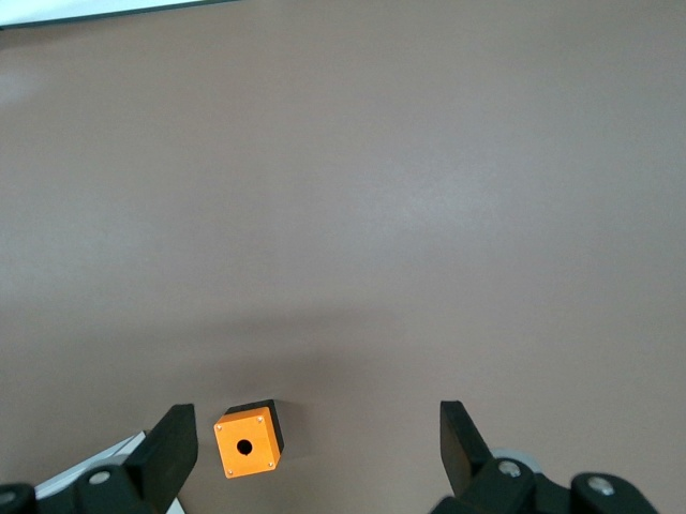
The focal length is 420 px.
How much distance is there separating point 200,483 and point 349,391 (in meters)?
0.276

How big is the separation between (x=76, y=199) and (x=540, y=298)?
715 millimetres

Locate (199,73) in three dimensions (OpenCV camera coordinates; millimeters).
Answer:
(-218, -278, 617)

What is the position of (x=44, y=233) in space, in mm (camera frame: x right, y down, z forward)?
(-469, -38, 640)

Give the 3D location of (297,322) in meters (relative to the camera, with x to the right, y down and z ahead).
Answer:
(-0.072, 0.096, 0.622)

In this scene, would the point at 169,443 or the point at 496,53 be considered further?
the point at 496,53

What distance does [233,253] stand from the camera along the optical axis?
0.624 metres

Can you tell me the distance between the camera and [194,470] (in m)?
0.637

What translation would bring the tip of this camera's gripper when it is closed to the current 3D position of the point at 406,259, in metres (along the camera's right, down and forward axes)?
(0.100, -0.058, 0.444)

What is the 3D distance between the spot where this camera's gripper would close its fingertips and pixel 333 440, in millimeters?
509

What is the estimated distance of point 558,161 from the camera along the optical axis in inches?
23.23

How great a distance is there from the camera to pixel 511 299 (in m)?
0.601

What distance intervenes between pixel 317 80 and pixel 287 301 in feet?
1.079

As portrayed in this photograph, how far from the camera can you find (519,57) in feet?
1.928

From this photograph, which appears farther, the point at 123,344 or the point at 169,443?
the point at 123,344

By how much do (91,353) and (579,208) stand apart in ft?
2.513

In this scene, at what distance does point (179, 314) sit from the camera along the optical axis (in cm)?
63.2

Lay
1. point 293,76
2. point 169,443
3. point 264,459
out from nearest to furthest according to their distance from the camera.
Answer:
point 169,443
point 264,459
point 293,76

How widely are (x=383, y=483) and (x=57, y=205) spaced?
65.8cm

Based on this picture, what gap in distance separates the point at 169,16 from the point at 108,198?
290mm

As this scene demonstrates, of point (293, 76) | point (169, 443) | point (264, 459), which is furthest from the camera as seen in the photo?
point (293, 76)

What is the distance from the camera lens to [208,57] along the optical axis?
0.615m

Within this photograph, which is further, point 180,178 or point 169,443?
point 180,178

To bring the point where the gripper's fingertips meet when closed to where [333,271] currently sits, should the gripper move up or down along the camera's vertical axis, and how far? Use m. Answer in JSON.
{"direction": "up", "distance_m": 0.041}

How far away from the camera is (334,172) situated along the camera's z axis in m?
0.610

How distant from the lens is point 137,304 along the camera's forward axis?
2.084 ft

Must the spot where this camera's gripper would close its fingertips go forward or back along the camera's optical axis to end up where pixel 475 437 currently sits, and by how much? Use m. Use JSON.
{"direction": "back", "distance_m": 0.042}
